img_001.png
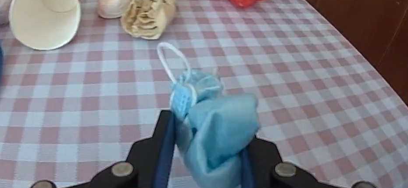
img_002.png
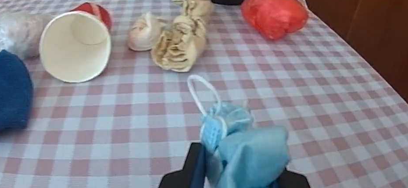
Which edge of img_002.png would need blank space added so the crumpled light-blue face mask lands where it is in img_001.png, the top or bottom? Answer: Bottom.
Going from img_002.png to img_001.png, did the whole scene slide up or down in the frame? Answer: Up.
